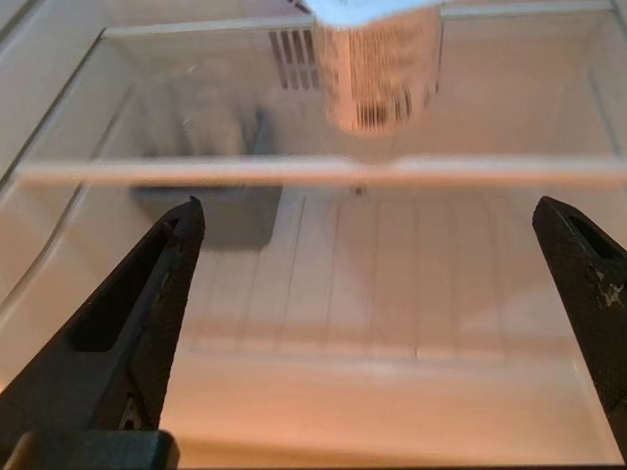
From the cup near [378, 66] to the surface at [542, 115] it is 0.189 meters.
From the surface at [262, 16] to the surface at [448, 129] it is 0.155 meters.
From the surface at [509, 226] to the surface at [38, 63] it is 0.316 meters.
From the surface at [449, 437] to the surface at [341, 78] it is 0.215 meters.
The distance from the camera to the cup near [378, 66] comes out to 0.183 meters.
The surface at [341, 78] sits 0.188 meters from the camera.
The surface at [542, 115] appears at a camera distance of 0.314 meters.
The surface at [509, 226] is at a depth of 0.340 meters.
